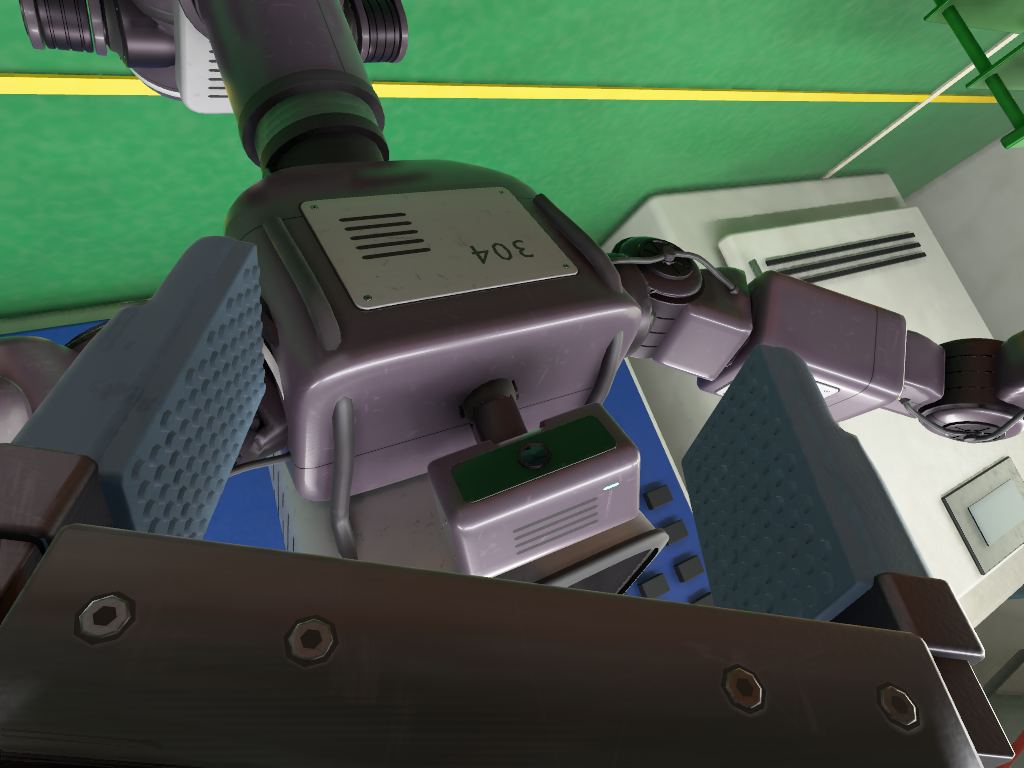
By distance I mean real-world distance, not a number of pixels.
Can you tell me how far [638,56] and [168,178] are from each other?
156.8cm

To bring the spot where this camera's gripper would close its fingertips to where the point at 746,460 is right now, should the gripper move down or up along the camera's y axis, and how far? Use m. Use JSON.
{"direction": "down", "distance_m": 0.018}

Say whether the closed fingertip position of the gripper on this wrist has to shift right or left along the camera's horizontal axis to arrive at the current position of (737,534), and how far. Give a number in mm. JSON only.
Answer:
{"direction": "right", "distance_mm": 45}

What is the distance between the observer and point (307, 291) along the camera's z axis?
1.415 ft

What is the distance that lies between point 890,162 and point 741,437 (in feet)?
16.738

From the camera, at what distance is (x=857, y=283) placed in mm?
3534

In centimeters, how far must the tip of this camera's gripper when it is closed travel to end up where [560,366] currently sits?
42.0

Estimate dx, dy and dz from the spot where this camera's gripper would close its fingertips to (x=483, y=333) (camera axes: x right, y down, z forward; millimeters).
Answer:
(-18, -34, 334)

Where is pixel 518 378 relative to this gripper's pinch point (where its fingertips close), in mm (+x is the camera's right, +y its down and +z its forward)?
(8, -1, 397)

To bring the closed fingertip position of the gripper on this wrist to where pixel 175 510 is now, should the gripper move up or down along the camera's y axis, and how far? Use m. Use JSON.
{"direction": "down", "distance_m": 0.022}

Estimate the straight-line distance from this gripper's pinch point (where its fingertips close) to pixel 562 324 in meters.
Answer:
0.378

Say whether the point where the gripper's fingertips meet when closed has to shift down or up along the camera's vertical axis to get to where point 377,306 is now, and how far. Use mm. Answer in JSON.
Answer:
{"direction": "up", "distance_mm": 52}

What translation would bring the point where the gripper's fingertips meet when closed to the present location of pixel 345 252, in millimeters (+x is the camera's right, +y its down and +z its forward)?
(-124, -96, 351)

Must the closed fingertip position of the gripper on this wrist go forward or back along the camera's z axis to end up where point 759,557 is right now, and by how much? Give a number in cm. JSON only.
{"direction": "back", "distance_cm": 2.0}

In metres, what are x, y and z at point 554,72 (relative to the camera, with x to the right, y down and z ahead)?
(0.140, -1.025, 2.095)

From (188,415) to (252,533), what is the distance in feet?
7.602

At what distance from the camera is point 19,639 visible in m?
0.053

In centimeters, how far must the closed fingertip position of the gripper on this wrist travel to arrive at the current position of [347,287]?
35.2

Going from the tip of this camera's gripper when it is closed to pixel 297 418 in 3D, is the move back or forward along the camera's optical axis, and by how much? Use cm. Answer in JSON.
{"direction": "forward", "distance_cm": 30.1}

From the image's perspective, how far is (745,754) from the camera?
60mm
